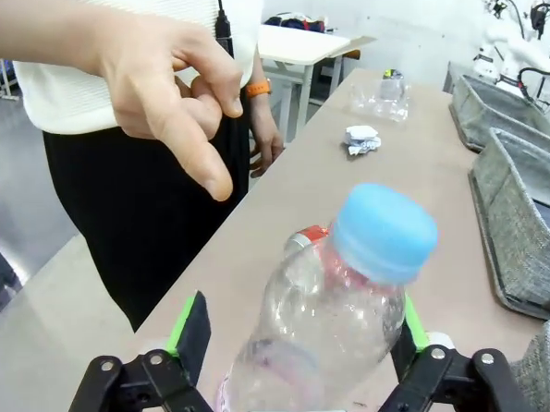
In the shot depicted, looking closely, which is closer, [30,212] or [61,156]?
[61,156]

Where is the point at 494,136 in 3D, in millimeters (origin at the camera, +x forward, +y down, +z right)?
(387, -98, 301)

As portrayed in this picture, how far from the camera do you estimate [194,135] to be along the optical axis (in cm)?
16.4

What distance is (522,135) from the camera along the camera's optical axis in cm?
47.2

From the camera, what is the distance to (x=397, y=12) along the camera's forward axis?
112.28 inches

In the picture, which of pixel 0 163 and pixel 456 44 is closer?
pixel 0 163

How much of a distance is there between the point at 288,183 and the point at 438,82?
133.93 inches

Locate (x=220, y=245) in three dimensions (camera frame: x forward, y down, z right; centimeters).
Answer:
(30.7, 3.6, -5.1)

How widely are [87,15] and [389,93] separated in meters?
0.631

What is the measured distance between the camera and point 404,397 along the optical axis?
74mm

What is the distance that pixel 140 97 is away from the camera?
173 mm

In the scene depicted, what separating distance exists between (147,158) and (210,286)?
0.632ft

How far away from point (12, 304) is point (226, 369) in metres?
1.500

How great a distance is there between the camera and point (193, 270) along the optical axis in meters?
0.280

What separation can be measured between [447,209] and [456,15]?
329.0cm

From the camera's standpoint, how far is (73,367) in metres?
0.982

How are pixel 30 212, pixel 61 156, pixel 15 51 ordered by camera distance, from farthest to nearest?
1. pixel 30 212
2. pixel 61 156
3. pixel 15 51

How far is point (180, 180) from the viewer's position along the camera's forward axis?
0.428 m

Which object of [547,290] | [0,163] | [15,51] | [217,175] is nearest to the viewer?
[217,175]

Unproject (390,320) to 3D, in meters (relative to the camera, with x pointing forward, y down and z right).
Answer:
(0.102, 0.037, 0.038)

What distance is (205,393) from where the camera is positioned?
19.7cm

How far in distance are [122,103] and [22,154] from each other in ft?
8.910

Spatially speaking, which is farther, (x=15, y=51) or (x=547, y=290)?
(x=547, y=290)
